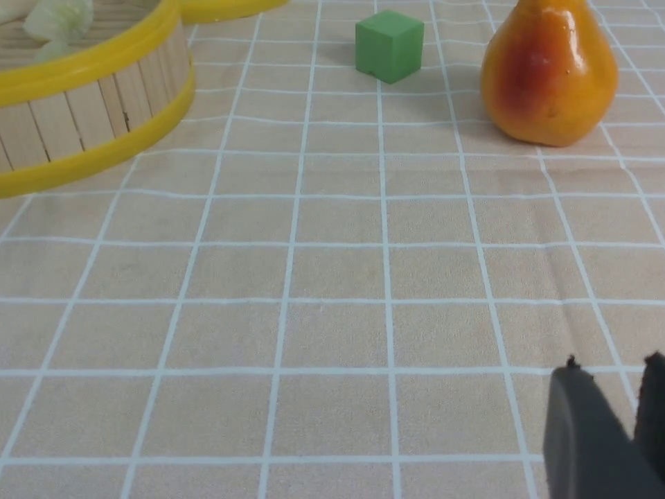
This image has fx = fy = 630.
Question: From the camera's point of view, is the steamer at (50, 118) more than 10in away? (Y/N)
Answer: Y

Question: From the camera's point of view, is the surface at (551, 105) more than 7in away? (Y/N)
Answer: Y

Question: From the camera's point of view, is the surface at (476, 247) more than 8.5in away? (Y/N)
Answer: Y

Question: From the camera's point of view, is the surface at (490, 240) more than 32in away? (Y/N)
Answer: N

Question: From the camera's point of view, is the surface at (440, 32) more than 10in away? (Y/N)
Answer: Y

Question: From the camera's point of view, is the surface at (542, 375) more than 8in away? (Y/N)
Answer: Y

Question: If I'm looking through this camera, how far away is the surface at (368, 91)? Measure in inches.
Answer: 17.6in

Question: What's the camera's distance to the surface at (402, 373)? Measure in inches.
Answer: 10.4in

